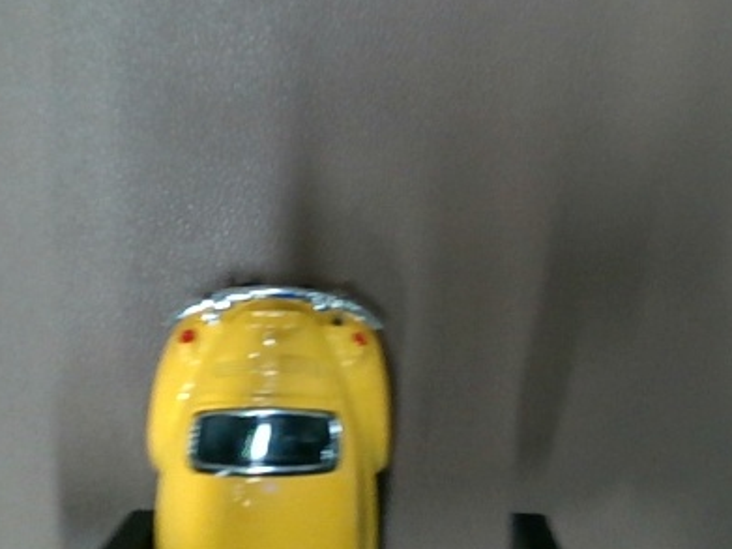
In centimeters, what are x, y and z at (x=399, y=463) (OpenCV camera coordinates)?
(0.7, 4.0, 15.4)

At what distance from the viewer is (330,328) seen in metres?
0.134

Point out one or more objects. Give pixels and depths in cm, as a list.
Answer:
- yellow beetle car (268,531): 12.2 cm

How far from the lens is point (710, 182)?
14.6 cm

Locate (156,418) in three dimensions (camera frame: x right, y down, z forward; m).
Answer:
(-0.037, 0.026, 0.130)

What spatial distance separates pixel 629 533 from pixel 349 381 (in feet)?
0.257

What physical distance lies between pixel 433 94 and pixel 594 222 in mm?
42

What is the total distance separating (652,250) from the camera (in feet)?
0.486

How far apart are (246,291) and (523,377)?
0.060 m

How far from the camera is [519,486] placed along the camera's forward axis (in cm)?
15.7

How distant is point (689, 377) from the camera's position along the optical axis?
15.4 centimetres

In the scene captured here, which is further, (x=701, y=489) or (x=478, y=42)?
(x=701, y=489)

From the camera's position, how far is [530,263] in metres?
0.147

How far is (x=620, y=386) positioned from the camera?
0.154m

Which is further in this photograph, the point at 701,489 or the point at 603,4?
the point at 701,489

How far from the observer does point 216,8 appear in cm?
13.5

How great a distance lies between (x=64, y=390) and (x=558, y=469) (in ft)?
0.343
